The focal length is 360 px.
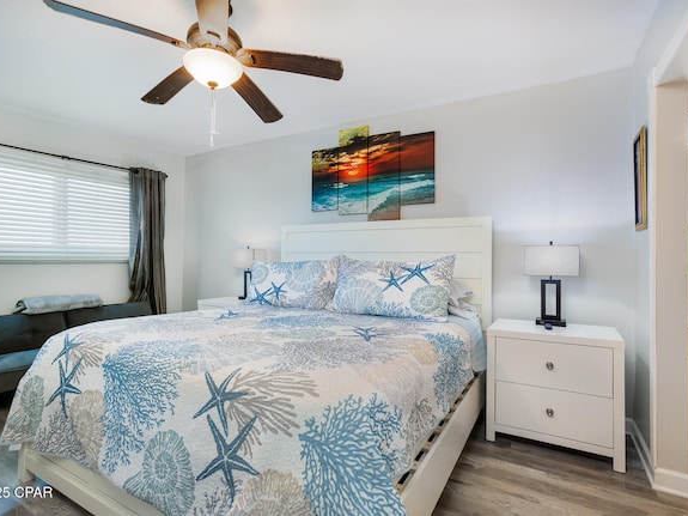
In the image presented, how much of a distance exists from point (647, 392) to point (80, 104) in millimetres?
4477

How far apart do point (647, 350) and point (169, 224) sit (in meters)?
4.60

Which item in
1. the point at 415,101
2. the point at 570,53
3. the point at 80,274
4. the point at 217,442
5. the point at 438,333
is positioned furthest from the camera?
the point at 80,274

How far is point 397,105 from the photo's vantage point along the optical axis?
3000 mm

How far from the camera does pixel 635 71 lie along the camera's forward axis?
87.8 inches

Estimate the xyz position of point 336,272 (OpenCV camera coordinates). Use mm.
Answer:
(-53, 109, 2706)

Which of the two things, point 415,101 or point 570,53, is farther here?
point 415,101

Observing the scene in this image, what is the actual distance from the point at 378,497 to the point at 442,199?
239 cm

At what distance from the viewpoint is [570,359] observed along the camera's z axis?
197 cm

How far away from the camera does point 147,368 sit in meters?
1.33

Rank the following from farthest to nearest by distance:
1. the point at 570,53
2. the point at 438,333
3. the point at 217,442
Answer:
the point at 570,53, the point at 438,333, the point at 217,442

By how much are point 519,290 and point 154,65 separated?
299 cm

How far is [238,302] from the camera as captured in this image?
338cm

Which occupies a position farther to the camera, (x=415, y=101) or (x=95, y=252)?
(x=95, y=252)

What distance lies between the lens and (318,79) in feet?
8.42

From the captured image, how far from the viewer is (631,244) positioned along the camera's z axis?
7.49ft

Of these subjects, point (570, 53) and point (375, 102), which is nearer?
point (570, 53)

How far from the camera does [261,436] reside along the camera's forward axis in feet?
3.32

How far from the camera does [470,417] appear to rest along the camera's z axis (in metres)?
2.09

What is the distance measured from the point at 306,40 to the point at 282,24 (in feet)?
0.60

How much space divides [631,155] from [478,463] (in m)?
2.15

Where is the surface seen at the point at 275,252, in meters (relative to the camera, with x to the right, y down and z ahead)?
(-0.73, -0.06, 3.81)

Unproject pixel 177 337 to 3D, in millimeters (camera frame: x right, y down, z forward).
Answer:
(-760, 361, 1636)
